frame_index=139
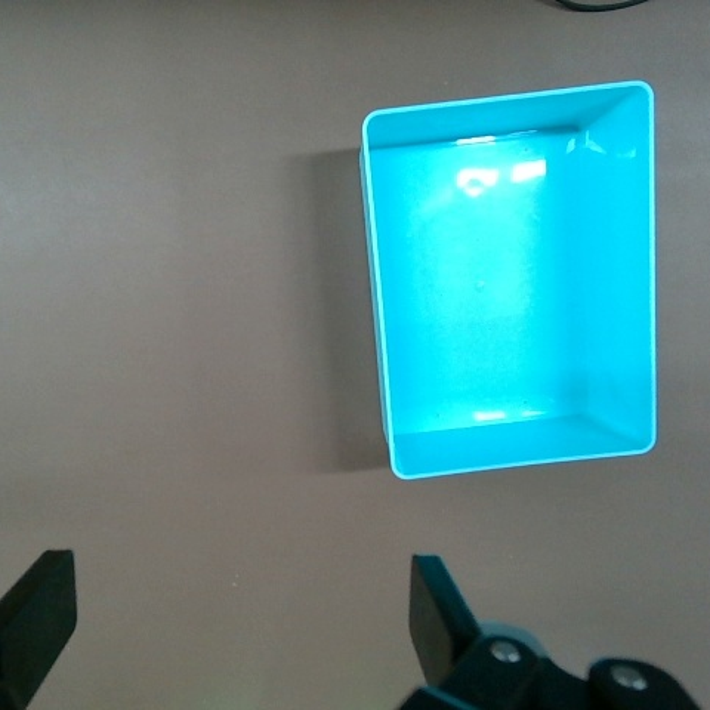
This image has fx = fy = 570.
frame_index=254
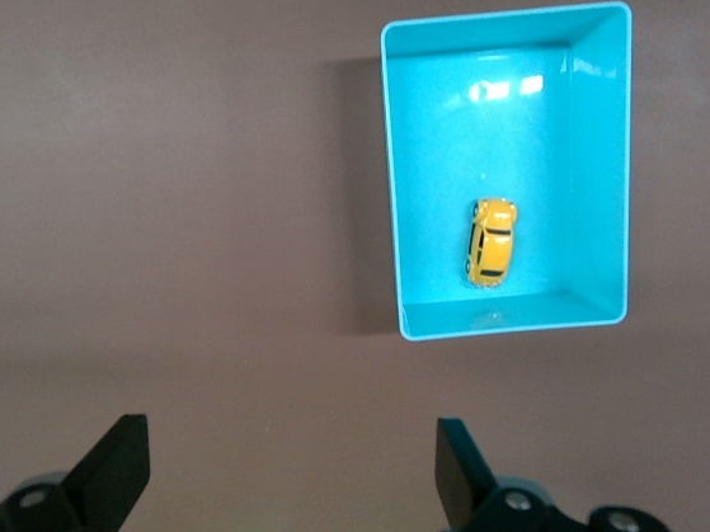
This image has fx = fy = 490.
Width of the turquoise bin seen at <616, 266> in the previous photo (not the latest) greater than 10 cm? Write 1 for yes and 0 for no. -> 1
